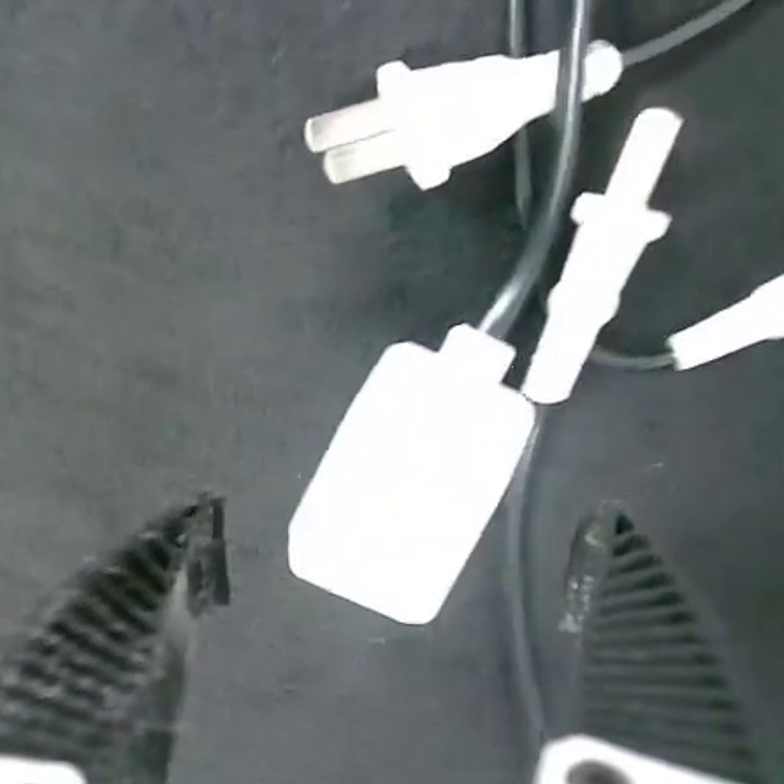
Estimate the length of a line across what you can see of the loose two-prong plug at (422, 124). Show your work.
Physical span ≈ 4.0 cm
Edges: (306, 133), (539, 116)
Span in the image = √((539 − 306)² + (133 − 116)²) = 234 px
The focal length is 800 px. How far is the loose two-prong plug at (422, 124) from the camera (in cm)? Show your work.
Depth = focal length × physical span ÷ span in the image = 800 × 4.0 ÷ 234 = 13.7 cm
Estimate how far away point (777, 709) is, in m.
0.18
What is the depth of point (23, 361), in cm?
16.0
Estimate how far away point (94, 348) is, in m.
0.16
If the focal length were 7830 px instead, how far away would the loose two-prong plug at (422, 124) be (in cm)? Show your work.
Depth = focal length × physical span ÷ span in the image = 7830 × 4.0 ÷ 234 = 133.8 cm
